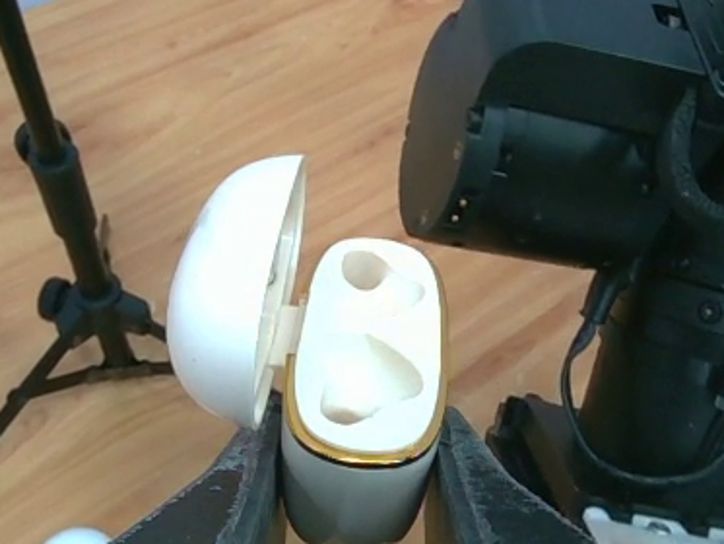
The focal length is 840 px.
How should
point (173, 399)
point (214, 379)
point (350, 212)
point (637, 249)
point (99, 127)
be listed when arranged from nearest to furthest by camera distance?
point (214, 379) → point (637, 249) → point (173, 399) → point (350, 212) → point (99, 127)

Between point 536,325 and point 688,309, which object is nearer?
point 688,309

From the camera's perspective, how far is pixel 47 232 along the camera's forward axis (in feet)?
1.647

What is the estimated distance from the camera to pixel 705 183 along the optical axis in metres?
0.194

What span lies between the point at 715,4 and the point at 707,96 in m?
0.031

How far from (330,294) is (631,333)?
0.388 feet

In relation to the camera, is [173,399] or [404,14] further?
[404,14]

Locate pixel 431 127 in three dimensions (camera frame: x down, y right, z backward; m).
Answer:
(-0.034, 0.017, -0.201)

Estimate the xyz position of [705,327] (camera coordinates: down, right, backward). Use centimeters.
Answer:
(1.4, 8.5, -20.7)

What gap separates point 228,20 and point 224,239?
563 mm

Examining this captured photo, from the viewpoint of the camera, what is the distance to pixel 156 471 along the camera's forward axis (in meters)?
0.409

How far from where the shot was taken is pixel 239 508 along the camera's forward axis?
96 mm

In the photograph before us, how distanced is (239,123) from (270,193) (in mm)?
462

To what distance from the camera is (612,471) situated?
22.2cm

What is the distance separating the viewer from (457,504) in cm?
10.2

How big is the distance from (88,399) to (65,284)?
0.074 metres

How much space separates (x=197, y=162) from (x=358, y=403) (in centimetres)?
45.0

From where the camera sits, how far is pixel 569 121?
18.4 centimetres

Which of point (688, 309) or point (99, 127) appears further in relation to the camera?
point (99, 127)

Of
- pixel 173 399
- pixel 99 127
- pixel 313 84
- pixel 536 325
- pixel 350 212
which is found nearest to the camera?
pixel 173 399

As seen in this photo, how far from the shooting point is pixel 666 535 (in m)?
0.195

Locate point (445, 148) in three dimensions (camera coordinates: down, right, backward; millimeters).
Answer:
(-28, 19, -191)

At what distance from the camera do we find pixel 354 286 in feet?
0.459
